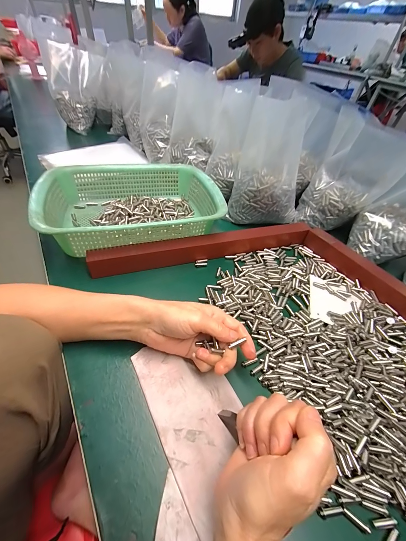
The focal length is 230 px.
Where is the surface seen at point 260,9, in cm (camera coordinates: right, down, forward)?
(25.6, -116.5, 100.7)

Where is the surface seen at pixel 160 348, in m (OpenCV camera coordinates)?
(-0.047, 0.087, 0.251)

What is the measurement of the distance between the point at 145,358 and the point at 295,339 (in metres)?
0.19

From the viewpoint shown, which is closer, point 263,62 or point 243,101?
point 243,101

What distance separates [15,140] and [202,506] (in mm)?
2774

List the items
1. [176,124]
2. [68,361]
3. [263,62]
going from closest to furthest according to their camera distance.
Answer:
[68,361] → [176,124] → [263,62]

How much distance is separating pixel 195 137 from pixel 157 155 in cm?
14.0

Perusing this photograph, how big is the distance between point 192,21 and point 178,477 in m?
2.58

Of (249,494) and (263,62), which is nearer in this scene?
(249,494)

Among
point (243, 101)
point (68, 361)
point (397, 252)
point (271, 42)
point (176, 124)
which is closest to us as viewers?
point (68, 361)

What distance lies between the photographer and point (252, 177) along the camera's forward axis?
0.43 metres

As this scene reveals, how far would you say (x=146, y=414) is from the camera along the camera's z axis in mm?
233

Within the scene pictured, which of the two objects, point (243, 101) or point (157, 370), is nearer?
point (157, 370)

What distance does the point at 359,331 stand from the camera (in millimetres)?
312

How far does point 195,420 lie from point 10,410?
6.25 inches

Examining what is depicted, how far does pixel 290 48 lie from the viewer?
1.12 m

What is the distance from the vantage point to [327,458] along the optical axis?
136mm

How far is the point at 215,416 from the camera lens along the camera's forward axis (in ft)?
0.77

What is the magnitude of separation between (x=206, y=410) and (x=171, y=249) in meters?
0.23

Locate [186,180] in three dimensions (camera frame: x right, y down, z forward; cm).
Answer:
(-3.7, -20.1, 50.4)

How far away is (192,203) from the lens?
0.51 metres

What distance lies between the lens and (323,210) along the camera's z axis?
0.46m

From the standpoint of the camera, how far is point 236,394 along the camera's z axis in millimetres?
248
